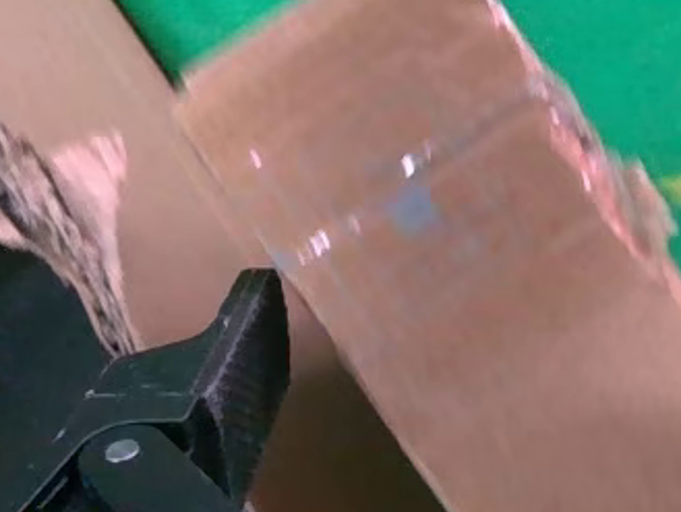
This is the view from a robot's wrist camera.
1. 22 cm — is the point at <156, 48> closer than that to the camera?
No.
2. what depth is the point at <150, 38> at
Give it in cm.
38.6 cm or so.
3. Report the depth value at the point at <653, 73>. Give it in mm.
361 mm.
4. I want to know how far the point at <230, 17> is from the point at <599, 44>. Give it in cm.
The distance is about 15.2 cm.
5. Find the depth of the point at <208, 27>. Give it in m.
Close to 0.384 m.
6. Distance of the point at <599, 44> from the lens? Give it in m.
It's 0.364 m away.
